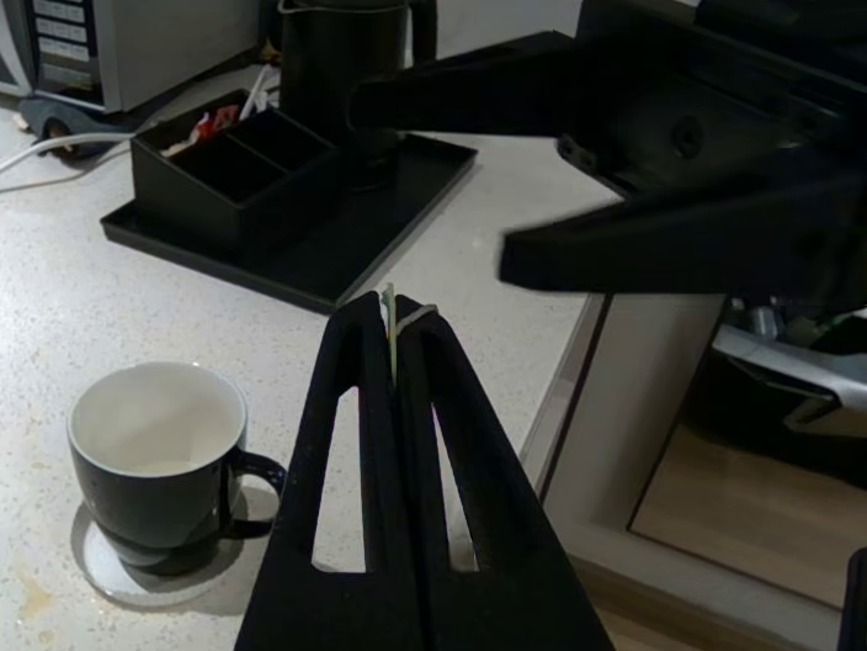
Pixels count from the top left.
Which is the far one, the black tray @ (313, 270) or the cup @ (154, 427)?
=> the black tray
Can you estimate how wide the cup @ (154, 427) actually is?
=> 92 mm
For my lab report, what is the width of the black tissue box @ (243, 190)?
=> 170 mm
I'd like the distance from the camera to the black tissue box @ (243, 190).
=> 724 mm
